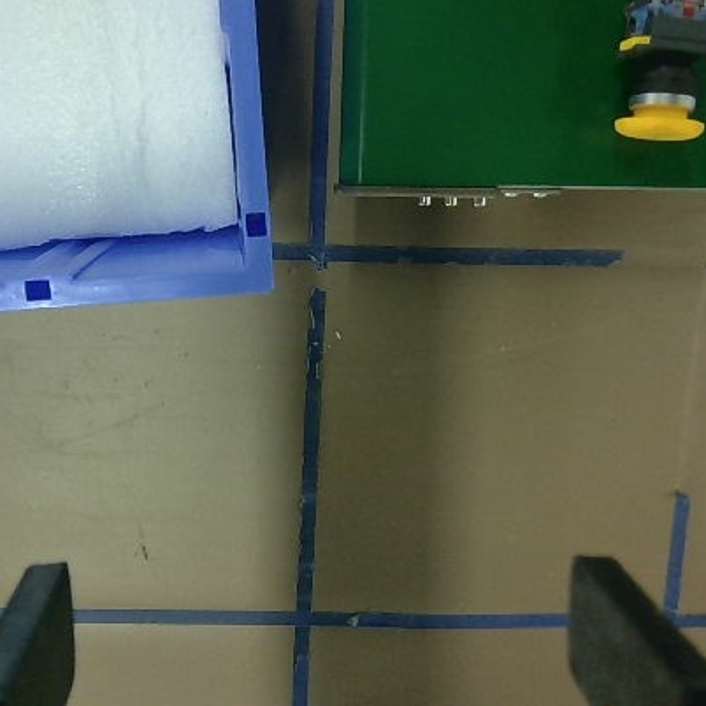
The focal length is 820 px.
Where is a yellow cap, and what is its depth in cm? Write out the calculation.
Position in the image: (654, 122)
Edges: (617, 119), (703, 126)
Apparent span = √((703 - 617)² + (126 - 119)²) = 86 px
Real span ≈ 4.0 cm
Depth = focal length · real span / apparent span = 820 · 4.0 / 86 = 38.1 cm
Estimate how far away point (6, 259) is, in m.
0.43
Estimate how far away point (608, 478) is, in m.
0.52
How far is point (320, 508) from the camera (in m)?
0.52
